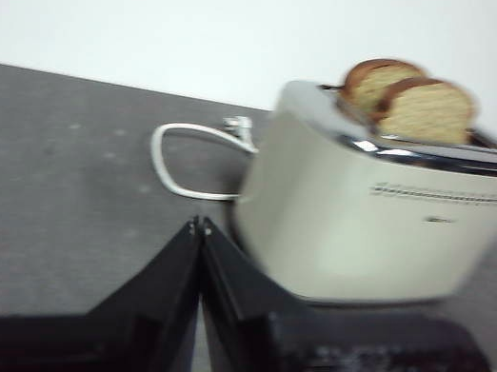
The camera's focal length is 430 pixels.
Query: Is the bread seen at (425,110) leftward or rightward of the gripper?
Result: Right
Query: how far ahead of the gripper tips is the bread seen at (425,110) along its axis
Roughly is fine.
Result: ~25 centimetres
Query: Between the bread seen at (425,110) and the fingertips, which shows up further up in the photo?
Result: The bread seen at (425,110)
